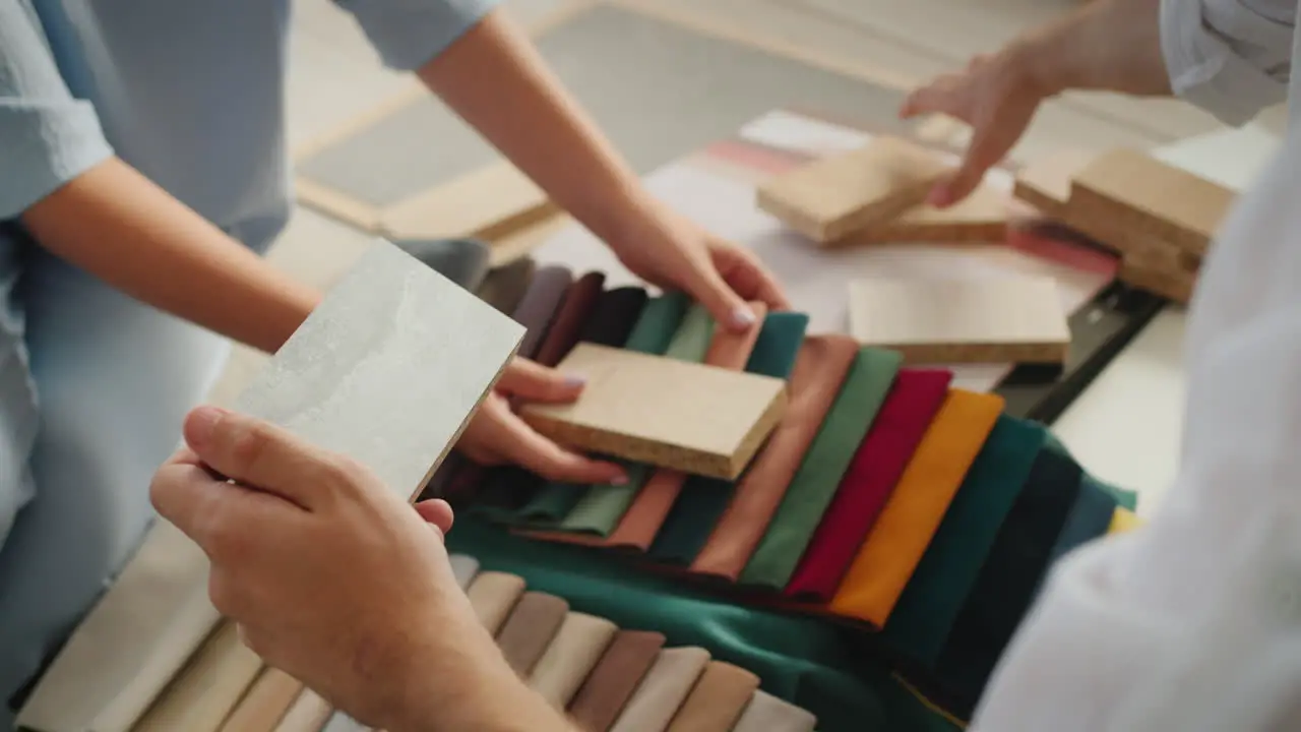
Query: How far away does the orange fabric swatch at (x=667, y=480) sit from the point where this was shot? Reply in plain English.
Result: By my estimate, the orange fabric swatch at (x=667, y=480) is 36.0 inches from the camera.
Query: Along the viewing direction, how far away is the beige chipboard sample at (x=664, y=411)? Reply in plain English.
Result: Relative to the camera, the beige chipboard sample at (x=664, y=411) sits at a depth of 36.1 inches.
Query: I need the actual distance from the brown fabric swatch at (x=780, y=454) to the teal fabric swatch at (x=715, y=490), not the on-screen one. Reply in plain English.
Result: The distance from the brown fabric swatch at (x=780, y=454) to the teal fabric swatch at (x=715, y=490) is 1.6 inches.
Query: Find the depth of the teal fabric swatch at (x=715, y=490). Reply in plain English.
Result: The teal fabric swatch at (x=715, y=490) has a depth from the camera of 35.8 inches.
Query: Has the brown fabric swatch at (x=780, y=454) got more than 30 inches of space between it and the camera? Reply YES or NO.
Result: YES
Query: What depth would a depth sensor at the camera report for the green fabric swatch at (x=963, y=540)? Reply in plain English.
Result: The green fabric swatch at (x=963, y=540) has a depth from the camera of 34.5 inches.
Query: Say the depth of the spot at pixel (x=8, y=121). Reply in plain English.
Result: The estimated depth of the spot at pixel (x=8, y=121) from the camera is 33.1 inches.
